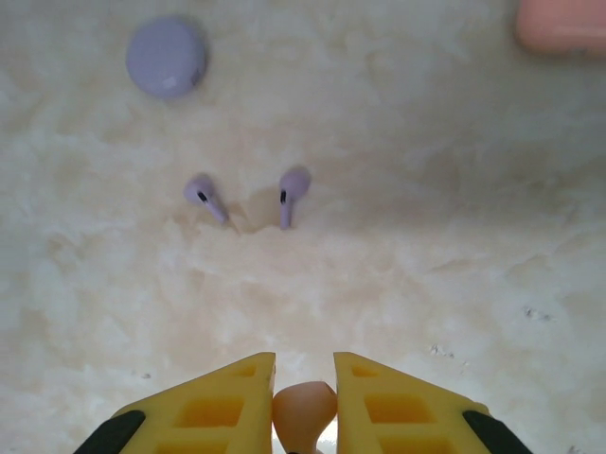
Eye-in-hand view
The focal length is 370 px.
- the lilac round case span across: 49 mm.
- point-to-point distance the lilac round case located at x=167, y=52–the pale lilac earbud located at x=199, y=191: 86 mm.
